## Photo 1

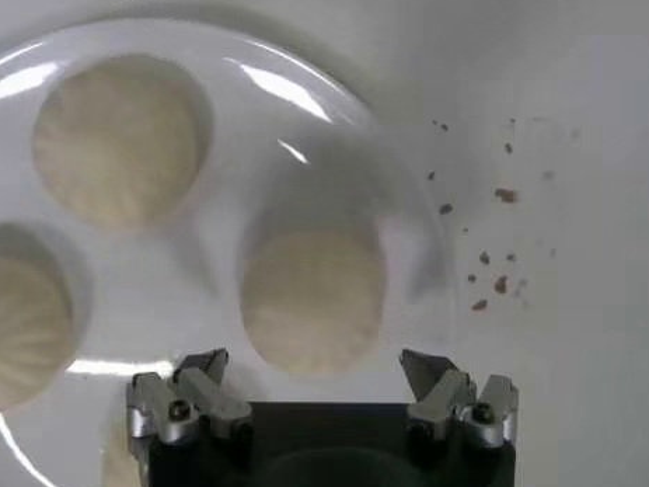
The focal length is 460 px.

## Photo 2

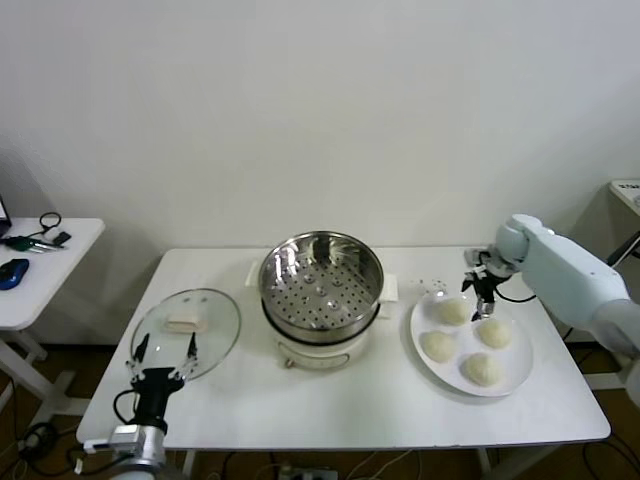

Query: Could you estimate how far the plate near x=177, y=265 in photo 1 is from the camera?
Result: Close to 25.5 cm.
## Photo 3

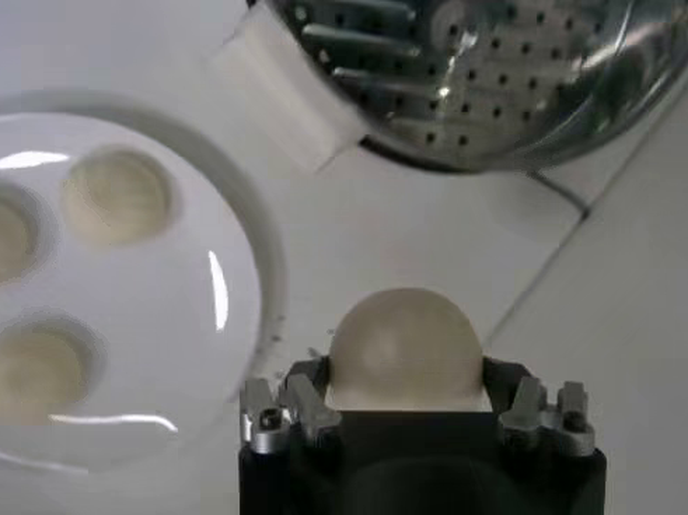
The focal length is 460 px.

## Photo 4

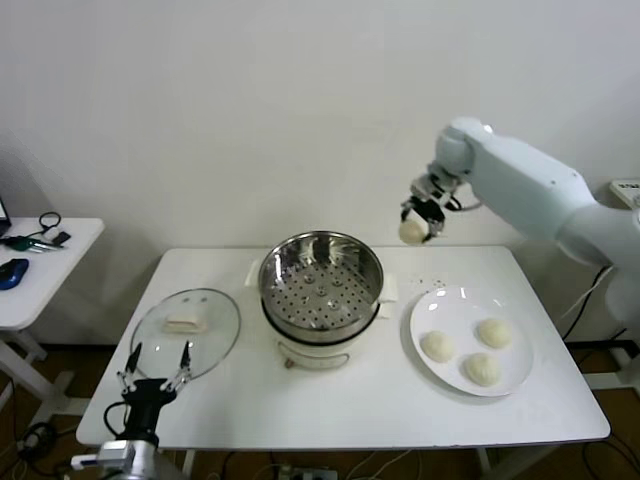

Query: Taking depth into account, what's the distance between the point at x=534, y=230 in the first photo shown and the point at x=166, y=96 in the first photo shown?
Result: Around 23.6 cm, point to point.
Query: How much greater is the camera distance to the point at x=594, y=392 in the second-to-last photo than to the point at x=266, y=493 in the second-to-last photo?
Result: by 44.9 cm
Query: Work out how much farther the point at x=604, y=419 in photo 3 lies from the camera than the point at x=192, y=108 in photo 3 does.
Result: 15.5 cm more distance.
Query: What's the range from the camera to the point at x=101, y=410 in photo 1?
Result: About 24.9 cm.
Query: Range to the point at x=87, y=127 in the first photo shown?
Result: Depth: 23.0 cm.
